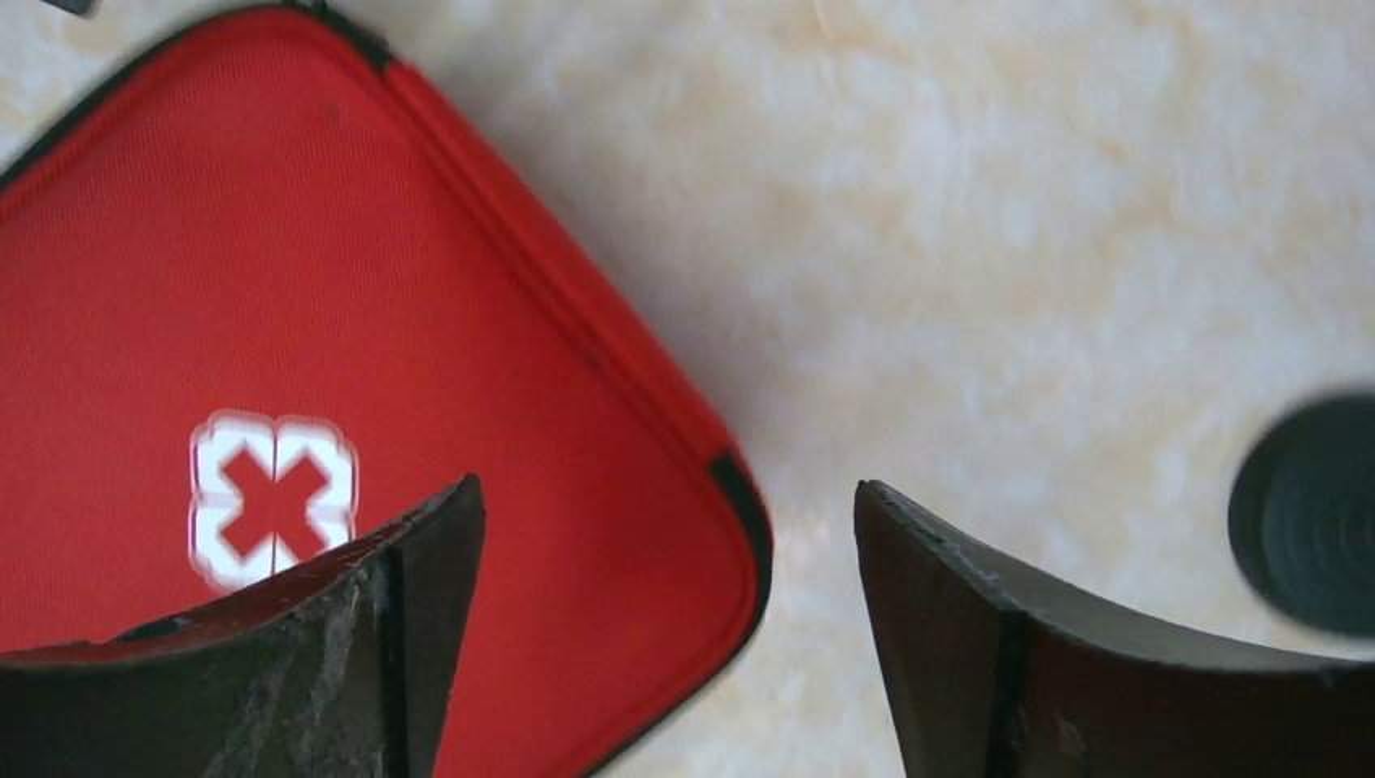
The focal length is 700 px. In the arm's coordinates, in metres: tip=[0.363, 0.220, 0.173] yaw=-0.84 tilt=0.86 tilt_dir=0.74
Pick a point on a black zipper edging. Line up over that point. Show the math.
Black zipper edging: at (365, 39)
Where the gripper would land: (673, 458)
Error right in the image ≈ -0.095 m
Error up in the image ≈ 0.127 m
Image right, in the arm's axes = (cos(yaw), sin(yaw)) = (cos(-0.84), sin(-0.84)) = (0.667, -0.745)
Image up, in the arm's axes = (-sin(yaw), cos(yaw)) = (0.745, 0.667)
Move = error right × image right + error up × image up = -0.095 × (0.667, -0.745) + 0.127 × (0.745, 0.667) = (0.031, 0.155) m
Target = tip + move = (0.363, 0.220) + (0.031, 0.155) = (0.394, 0.375) m
Distance to move = √(0.031² + 0.155²) = 0.158 m
Lined up already (within 0.02 m)? 0.158 ≥ 0.02, so no
